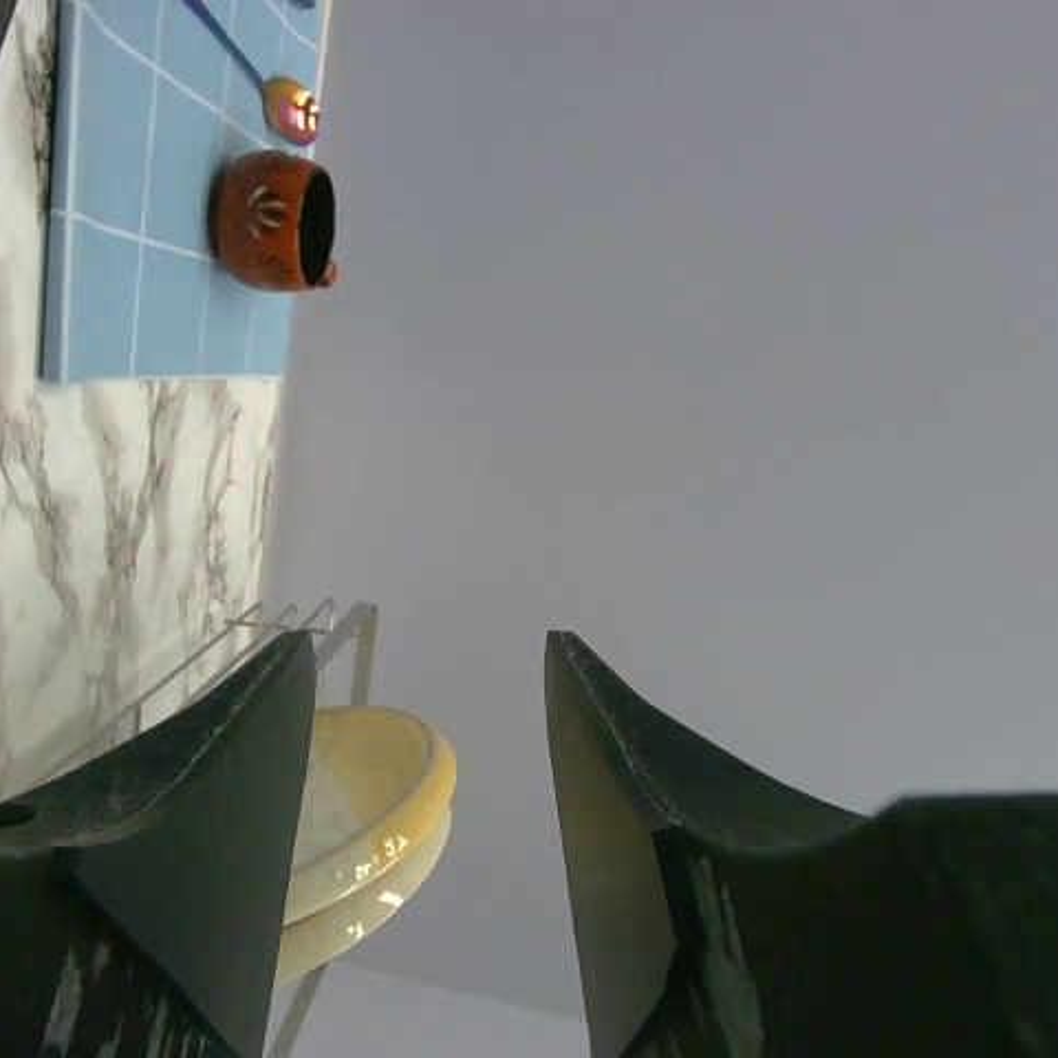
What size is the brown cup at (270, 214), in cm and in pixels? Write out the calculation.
Actual size ≈ 7.9 cm
Endpoints: (269, 150), (273, 289)
Size in pixels = √((273 - 269)² + (289 - 150)²) = 139 px
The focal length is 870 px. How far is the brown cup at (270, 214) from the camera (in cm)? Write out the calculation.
Depth = focal length × actual size / size in pixels = 870 × 7.9 / 139 = 49.4 cm
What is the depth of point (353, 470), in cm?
72.0
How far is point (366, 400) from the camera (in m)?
0.707
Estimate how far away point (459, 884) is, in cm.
76.7
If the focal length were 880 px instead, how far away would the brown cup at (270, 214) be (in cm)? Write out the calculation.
Depth = focal length × actual size / size in pixels = 880 × 7.9 / 139 = 50.0 cm
